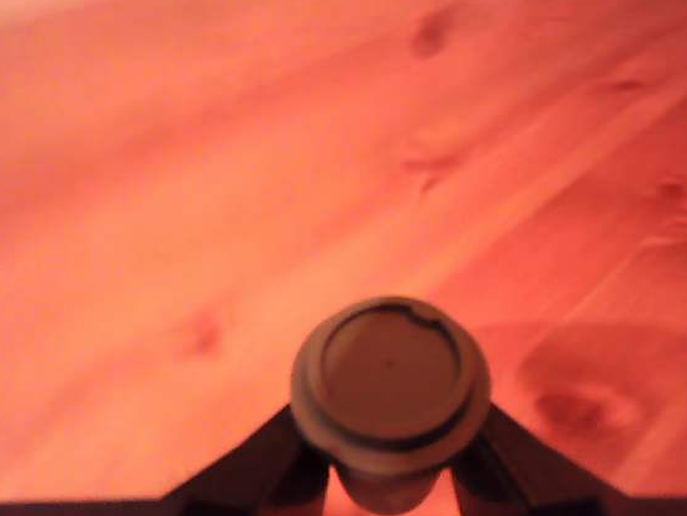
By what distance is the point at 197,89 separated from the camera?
1.230 feet

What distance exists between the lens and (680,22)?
42.8 cm

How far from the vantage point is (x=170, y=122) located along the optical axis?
0.349 metres

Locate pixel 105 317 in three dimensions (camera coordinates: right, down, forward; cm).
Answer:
(-10.2, 2.6, 24.4)

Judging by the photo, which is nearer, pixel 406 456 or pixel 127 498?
pixel 406 456

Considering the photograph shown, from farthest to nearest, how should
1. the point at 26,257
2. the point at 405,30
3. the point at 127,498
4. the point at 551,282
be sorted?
the point at 405,30, the point at 26,257, the point at 551,282, the point at 127,498

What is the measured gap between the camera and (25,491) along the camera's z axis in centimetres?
19.4

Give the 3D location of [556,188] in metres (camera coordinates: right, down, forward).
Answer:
(0.114, -0.037, 0.295)

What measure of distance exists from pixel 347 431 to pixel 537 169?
0.252 metres

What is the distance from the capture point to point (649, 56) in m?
0.391

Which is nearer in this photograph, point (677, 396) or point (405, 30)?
point (677, 396)

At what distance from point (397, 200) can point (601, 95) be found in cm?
16.9

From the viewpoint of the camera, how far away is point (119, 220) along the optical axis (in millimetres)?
288

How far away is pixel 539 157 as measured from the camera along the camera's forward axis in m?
0.313

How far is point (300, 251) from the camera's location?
0.268 metres

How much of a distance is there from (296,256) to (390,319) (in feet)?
0.527

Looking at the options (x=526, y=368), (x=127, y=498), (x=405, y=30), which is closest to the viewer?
(x=127, y=498)

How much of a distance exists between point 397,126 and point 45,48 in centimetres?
27.5

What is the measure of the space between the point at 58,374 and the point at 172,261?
6.9cm

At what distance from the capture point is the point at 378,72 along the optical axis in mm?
385

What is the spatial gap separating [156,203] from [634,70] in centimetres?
32.3

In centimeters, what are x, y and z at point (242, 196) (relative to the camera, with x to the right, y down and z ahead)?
(-5.3, -3.2, 29.8)

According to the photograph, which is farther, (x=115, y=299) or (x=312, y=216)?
(x=312, y=216)
